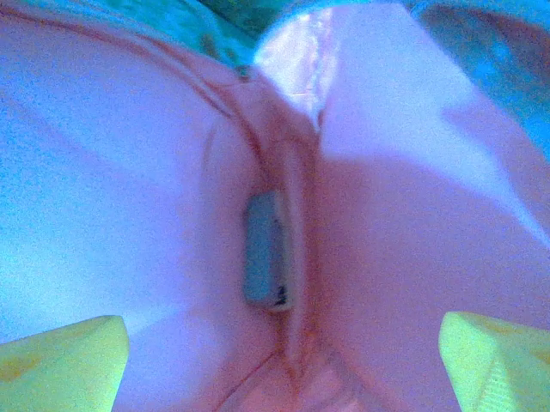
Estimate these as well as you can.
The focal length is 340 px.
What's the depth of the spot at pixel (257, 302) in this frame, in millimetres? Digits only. 355
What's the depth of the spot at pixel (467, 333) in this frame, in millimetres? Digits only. 81
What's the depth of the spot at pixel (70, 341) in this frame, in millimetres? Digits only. 75
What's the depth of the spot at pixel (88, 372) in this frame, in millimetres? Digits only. 76
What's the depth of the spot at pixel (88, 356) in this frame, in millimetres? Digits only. 77
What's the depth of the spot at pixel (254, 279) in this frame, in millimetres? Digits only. 362
